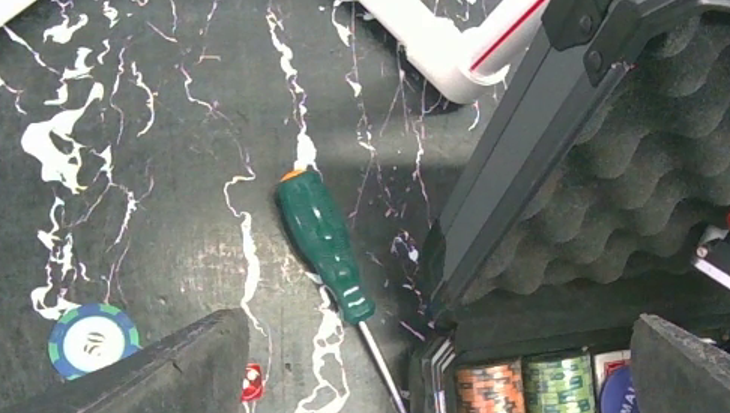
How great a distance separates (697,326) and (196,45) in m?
0.337

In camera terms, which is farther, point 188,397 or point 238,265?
point 238,265

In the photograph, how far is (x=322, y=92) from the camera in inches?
15.33

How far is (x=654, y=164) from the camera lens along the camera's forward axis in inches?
9.63

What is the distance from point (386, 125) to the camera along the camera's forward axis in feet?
1.295

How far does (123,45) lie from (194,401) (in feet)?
0.949

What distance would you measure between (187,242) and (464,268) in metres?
0.157

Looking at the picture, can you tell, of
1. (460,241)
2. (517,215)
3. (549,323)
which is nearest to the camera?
(517,215)

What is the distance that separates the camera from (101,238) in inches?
13.64

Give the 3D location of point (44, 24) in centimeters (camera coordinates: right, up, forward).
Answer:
(-16.2, 9.2, 36.1)

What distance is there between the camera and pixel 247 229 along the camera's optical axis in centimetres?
36.4

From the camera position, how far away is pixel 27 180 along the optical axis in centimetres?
34.4

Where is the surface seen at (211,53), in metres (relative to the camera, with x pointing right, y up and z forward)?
(-0.083, 0.084, 0.378)

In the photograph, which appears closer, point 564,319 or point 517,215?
point 517,215

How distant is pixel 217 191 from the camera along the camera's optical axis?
1.196 ft

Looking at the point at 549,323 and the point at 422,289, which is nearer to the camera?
the point at 549,323

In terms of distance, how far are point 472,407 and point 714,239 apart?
14.9 cm

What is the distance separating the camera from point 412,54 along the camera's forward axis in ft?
1.274

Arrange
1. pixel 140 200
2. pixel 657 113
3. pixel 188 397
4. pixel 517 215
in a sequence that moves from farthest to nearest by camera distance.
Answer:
pixel 140 200, pixel 517 215, pixel 657 113, pixel 188 397

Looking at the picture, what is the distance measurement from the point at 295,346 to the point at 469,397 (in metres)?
0.099

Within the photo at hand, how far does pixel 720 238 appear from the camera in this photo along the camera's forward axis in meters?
0.301

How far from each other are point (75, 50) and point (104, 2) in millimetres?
31

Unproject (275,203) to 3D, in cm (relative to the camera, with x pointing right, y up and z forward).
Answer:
(-4.8, 0.1, 37.0)
